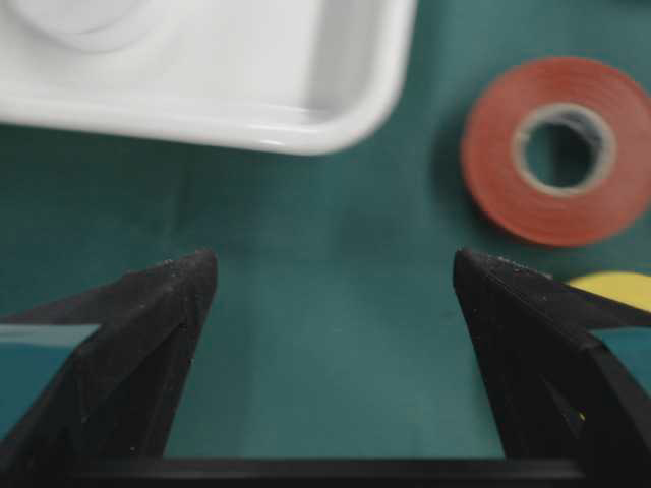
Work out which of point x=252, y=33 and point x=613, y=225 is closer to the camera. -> point x=613, y=225
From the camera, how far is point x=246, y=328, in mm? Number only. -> 268
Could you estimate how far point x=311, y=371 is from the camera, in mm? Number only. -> 263
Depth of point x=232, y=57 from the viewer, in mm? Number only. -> 281
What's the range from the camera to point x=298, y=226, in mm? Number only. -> 270
